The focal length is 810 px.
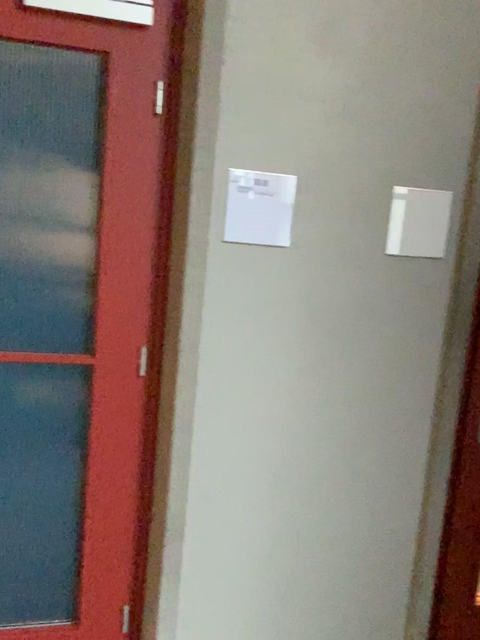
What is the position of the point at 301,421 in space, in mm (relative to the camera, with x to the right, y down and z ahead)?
(201, 332, 2632)

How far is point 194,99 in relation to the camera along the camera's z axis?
239 cm

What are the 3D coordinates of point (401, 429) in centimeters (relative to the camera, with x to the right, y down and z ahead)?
(55, 37, 274)

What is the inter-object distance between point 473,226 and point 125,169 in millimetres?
1175

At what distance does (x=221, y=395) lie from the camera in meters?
2.55

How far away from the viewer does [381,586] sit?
2.81 metres

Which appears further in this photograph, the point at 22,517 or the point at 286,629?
the point at 286,629

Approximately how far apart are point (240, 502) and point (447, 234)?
3.64 feet

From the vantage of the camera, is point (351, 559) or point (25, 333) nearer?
point (25, 333)

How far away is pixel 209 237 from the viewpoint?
244cm

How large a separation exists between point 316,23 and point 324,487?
4.77ft

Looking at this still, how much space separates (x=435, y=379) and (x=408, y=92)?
94 cm

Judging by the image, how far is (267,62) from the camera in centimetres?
243

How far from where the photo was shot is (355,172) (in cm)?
255

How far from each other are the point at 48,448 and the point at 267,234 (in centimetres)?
93

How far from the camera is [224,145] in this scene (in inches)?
95.2

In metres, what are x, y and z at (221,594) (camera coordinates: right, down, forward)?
(-0.06, 0.91, 2.65)

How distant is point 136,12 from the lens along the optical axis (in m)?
2.36

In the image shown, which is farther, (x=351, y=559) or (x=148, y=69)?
(x=351, y=559)

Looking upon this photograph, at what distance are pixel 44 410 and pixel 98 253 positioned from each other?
0.50m

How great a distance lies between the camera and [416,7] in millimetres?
2523
